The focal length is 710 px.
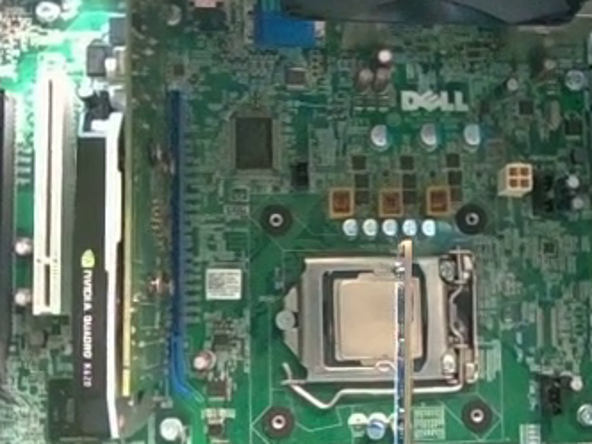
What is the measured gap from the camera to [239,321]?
26.5 cm

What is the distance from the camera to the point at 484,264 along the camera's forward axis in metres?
0.27

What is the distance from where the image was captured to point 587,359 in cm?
26.5

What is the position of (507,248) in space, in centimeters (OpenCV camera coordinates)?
(8.3, 1.0, 27.1)

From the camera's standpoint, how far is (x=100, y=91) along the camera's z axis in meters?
0.27

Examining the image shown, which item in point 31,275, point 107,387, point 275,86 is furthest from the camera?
point 275,86

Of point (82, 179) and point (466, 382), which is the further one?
point (466, 382)

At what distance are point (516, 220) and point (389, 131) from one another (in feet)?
0.20

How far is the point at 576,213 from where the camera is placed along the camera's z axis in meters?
0.27

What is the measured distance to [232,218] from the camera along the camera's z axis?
0.27 m

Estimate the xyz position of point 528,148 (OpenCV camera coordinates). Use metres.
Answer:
(0.092, -0.029, 0.276)

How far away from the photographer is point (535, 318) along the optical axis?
0.27 meters

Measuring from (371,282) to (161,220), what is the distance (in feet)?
0.26

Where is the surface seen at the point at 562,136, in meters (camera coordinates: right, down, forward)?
(0.106, -0.034, 0.277)

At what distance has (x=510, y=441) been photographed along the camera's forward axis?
260 mm

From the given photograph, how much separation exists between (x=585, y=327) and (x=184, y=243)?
15.8 centimetres

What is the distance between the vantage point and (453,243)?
27.0 centimetres

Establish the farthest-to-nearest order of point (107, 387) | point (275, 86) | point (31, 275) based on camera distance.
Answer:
point (275, 86) → point (31, 275) → point (107, 387)

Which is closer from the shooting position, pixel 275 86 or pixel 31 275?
pixel 31 275

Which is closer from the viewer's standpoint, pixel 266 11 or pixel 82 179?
pixel 82 179

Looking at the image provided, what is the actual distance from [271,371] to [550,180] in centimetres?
12.9

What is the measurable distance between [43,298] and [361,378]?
11.6cm
